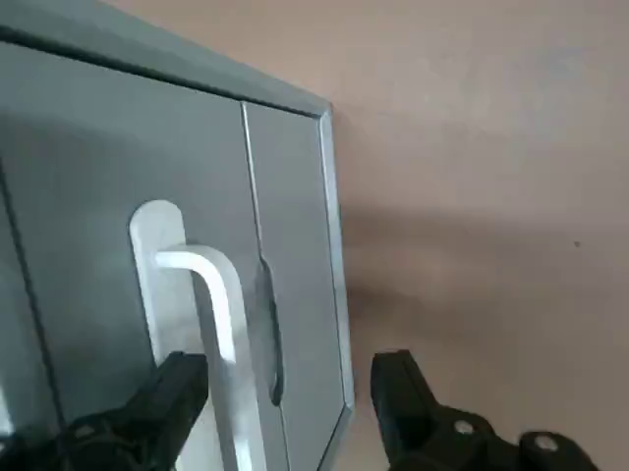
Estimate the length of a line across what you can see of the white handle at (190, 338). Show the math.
Actual size ≈ 3.9 cm
Opposite edges: (151, 346), (247, 328)
Size in the image = √((247 − 151)² + (346 − 328)²) = 98 px
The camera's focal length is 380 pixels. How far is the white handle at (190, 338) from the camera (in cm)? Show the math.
Depth = focal length × actual size / size in the image = 380 × 3.9 / 98 = 15.1 cm
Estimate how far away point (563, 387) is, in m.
0.365
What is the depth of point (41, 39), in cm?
11.4
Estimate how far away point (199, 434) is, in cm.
17.2
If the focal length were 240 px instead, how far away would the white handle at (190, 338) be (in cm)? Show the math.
Depth = focal length × actual size / size in the image = 240 × 3.9 / 98 = 9.6 cm
